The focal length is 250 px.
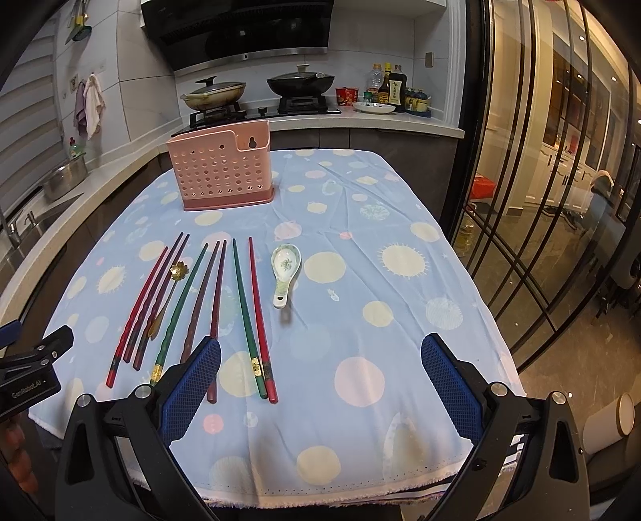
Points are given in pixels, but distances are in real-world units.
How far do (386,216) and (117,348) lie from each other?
0.441 meters

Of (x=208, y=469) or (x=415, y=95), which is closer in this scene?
(x=208, y=469)

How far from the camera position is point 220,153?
362mm

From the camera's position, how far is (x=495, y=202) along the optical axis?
0.842 m

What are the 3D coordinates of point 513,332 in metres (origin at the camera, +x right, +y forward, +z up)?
(0.837, 0.828, -0.275)

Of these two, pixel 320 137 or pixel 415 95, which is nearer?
pixel 320 137

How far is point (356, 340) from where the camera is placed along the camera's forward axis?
0.779ft

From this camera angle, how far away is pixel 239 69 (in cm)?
102.2

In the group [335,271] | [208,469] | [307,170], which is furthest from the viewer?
[307,170]

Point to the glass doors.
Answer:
(561, 180)

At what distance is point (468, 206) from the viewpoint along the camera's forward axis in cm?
105.1

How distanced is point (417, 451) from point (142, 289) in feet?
1.226

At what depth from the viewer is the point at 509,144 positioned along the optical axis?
69.0 cm

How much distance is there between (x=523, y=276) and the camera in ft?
2.288

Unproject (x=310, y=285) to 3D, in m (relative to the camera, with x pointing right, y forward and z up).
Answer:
(-0.014, 0.292, -0.018)

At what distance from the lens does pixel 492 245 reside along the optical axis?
0.889 m

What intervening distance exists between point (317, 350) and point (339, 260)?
0.132 meters

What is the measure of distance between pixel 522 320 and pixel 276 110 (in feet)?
4.975
